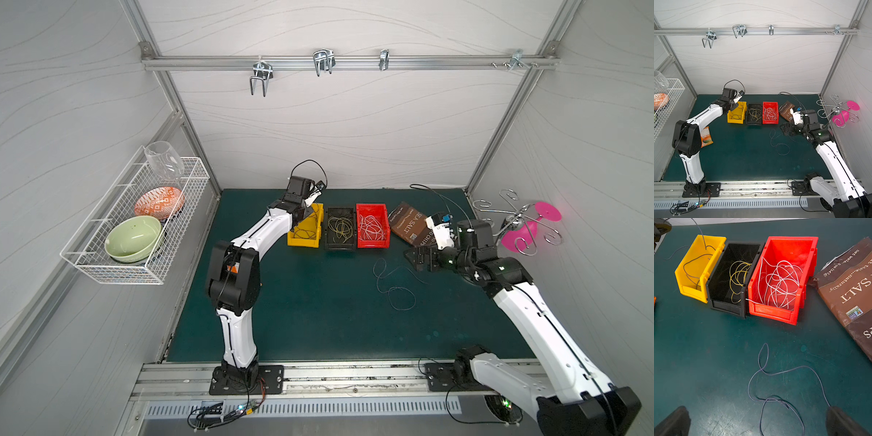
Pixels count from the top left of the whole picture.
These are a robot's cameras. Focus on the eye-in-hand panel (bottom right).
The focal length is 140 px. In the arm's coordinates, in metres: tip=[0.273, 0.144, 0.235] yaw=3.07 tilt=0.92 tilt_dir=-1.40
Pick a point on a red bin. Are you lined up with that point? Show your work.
Red bin: at (772, 312)
Going straight down, the gripper lands at: (788, 406)
Gap right in the image ≈ -0.019 m
Gap up in the image ≈ 0.192 m
Image right, in the arm's axes = (cos(yaw), sin(yaw)) = (cos(3.07), sin(3.07)) = (-0.997, 0.072)
Image up, in the arm's axes = (-sin(yaw), cos(yaw)) = (-0.072, -0.997)
Move = gap right × image right + gap up × image up = -0.019 × (-0.997, 0.072) + 0.192 × (-0.072, -0.997) = (0.005, -0.193) m
New position = tip + move = (0.273, 0.144) + (0.005, -0.193) = (0.278, -0.049) m
Distance to move = √(0.005² + (-0.193)²) = 0.193 m
Lined up (within 0.02 m)? 0.193 ≥ 0.02, so no
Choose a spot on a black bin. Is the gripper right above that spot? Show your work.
Black bin: at (728, 308)
Going straight down, the gripper lands at: (788, 406)
Gap right in the image ≈ -0.135 m
Gap up in the image ≈ 0.223 m
Image right, in the arm's axes = (cos(yaw), sin(yaw)) = (cos(3.07), sin(3.07)) = (-0.997, 0.072)
Image up, in the arm's axes = (-sin(yaw), cos(yaw)) = (-0.072, -0.997)
Move = gap right × image right + gap up × image up = -0.135 × (-0.997, 0.072) + 0.223 × (-0.072, -0.997) = (0.119, -0.232) m
New position = tip + move = (0.273, 0.144) + (0.119, -0.232) = (0.392, -0.088) m
Distance to move = √(0.119² + (-0.232)²) = 0.261 m
Lined up (within 0.02 m)? 0.261 ≥ 0.02, so no
